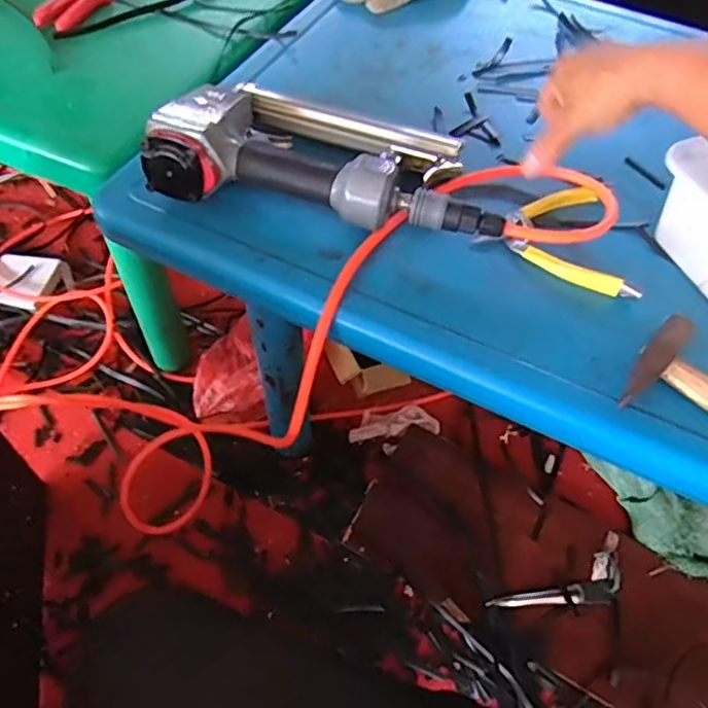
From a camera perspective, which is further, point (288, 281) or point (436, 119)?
point (436, 119)

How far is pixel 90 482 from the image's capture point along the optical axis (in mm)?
879

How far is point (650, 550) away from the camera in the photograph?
0.86 m

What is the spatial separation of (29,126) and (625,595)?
0.90m

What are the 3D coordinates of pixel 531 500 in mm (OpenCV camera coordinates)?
(261, 215, 885)

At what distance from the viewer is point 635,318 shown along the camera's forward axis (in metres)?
0.47

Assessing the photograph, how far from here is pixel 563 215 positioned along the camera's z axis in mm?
534

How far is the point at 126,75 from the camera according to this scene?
0.62m

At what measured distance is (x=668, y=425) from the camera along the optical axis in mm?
410

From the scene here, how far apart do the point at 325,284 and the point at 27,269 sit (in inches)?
33.33

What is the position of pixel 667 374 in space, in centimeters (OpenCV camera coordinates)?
(21.9, 1.4, 42.1)

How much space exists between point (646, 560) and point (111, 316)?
904mm

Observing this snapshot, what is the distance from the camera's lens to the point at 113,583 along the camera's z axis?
2.652 ft

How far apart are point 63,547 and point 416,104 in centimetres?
73.0

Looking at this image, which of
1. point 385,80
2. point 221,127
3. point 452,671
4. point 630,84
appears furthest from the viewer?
point 452,671

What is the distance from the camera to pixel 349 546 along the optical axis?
845mm

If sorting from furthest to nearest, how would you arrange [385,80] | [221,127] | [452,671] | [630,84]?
[452,671] > [385,80] > [221,127] > [630,84]

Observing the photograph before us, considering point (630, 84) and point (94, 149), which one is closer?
point (630, 84)

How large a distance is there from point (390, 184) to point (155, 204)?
0.20 metres

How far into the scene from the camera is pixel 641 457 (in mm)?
408

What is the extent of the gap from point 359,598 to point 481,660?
171 millimetres

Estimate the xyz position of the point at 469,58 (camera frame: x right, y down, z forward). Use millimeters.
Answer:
(129, -330, 671)

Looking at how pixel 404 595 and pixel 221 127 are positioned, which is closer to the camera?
pixel 221 127
